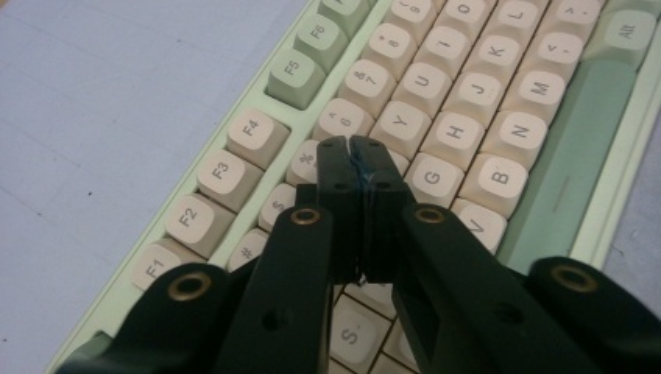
Quick one: depth of the point at [407, 206]?
8.1 cm.
depth from camera for the point at [448, 117]
11.9 cm.
Q: distance between the point at [17, 148] and the point at [111, 203]?
7.8 cm.
Check whether the point at [619, 186] lies at a greater depth than the point at [17, 148]. (yes/no)
No.
Camera-to-point at [448, 320] range?
5.7 cm.
how far the point at [407, 206] from the point at [448, 117]
5.3 cm.
Given 20 cm, is the point at [393, 153] nearer the camera than that? (yes/no)
Yes.
